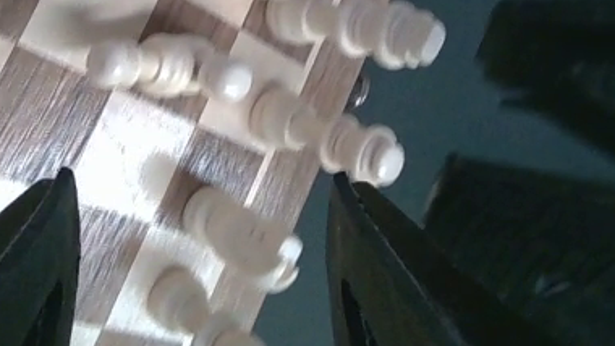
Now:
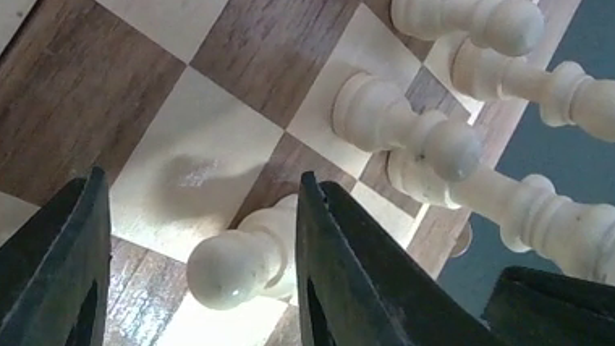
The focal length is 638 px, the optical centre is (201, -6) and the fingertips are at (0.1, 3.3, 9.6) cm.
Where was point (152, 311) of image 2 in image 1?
[79, 115]
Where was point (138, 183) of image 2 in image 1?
[50, 18]
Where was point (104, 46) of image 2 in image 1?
out of view
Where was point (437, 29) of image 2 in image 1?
out of view
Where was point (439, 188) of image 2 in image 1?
[299, 21]
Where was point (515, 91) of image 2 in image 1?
out of view
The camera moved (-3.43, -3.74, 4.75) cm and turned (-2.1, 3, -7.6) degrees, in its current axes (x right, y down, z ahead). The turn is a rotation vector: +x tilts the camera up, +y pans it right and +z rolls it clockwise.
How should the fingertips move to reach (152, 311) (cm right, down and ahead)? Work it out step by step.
Same point in image 1: (79, 115)
Lens distortion: small
With the camera's turn undone = (79, 115) rotated by (2.1, -3, 7.6) degrees = (31, 73)
Parallax in y = 73 - 311 = -238 px
Pixels from centre = 73 - (-6) = 79 px
Depth = (focal length * move down - pixels from centre * move ahead) / parallax = (638 * (-3.74) - 79 * 4.75) / (-238) = (-2386.12 - 375.25) / (-238) = -2761.37 / (-238) = 11.6 cm
Right of the camera = (x - centre x) * depth / focal length = (152 - 201) * 11.6 / 638 = -0.9 cm
Down from the camera = (y - centre y) * depth / focal length = (311 - (-6)) * 11.6 / 638 = 5.8 cm
Offset = (right, down, depth) - fingertips = (-0.9, 5.8, 11.6) - (0.1, 3.3, 9.6) = (-1.0, 2.5, 2.0) cm
Between the fingers? no
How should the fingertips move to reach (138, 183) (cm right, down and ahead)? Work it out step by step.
Same point in image 1: (50, 18)
Lens distortion: small
With the camera's turn undone = (50, 18) rotated by (2.1, -3, 7.6) degrees = (14, -28)
Parallax in y = -28 - 183 = -211 px
Pixels from centre = -28 - (-6) = -22 px
Depth = (focal length * move down - pixels from centre * move ahead) / parallax = (638 * (-3.74) - (-22) * 4.75) / (-211) = (-2386.12 - (-104.5)) / (-211) = -2281.62 / (-211) = 10.8 cm
Right of the camera = (x - centre x) * depth / focal length = (138 - 201) * 10.8 / 638 = -1.1 cm
Down from the camera = (y - centre y) * depth / focal length = (183 - (-6)) * 10.8 / 638 = 3.2 cm
Offset = (right, down, depth) - fingertips = (-1.1, 3.2, 10.8) - (0.1, 3.3, 9.6) = (-1.2, -0.1, 1.2) cm
Between the fingers? maybe
